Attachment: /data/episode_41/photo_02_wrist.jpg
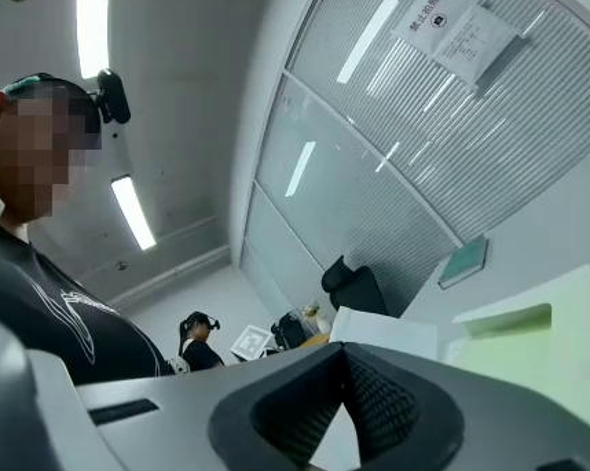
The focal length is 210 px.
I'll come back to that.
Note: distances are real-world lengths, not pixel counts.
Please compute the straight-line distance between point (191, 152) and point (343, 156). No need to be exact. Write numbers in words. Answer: Two hundred sixty centimetres.
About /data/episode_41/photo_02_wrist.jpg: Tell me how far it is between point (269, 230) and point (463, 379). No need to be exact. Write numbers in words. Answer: Two hundred thirty-nine centimetres.
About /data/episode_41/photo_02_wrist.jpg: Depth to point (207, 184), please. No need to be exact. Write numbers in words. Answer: Three hundred sixty centimetres.
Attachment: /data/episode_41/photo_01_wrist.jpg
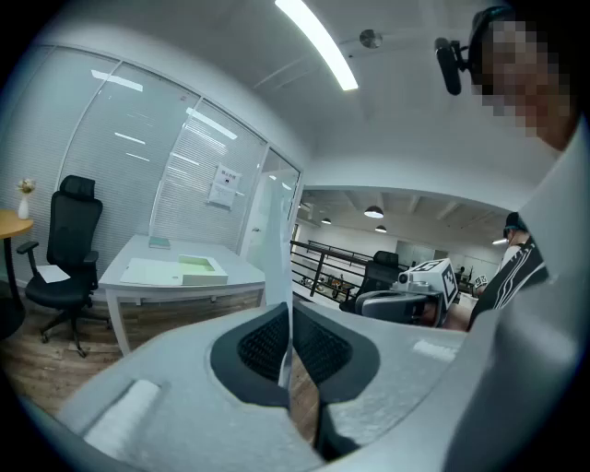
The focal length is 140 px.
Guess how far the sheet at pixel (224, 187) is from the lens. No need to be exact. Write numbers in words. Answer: One hundred sixty centimetres.
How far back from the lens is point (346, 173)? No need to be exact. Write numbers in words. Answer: Two hundred thirty-one centimetres.
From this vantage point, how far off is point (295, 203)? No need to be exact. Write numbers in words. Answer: Two hundred sixty-nine centimetres.
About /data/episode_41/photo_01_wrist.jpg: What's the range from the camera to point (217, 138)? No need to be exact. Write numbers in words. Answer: One hundred thirty-eight centimetres.
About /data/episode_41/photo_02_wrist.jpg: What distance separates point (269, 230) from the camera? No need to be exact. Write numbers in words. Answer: Two hundred forty-one centimetres.
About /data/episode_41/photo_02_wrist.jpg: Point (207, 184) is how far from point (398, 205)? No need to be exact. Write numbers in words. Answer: Three hundred thirty-six centimetres.
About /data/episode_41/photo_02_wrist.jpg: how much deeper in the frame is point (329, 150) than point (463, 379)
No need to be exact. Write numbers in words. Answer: One hundred twenty-eight centimetres.
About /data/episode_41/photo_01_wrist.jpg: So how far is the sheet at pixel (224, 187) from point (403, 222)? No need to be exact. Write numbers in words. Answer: Six hundred nine centimetres.
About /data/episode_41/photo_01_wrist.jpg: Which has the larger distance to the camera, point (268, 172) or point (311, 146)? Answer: Point (311, 146).
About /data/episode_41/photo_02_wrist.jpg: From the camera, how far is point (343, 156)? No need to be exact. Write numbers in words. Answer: One hundred twenty-six centimetres.
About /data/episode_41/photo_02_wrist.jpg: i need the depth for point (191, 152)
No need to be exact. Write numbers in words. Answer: Two hundred ninety-six centimetres.
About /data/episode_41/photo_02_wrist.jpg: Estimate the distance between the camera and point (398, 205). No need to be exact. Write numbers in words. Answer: One hundred six centimetres.
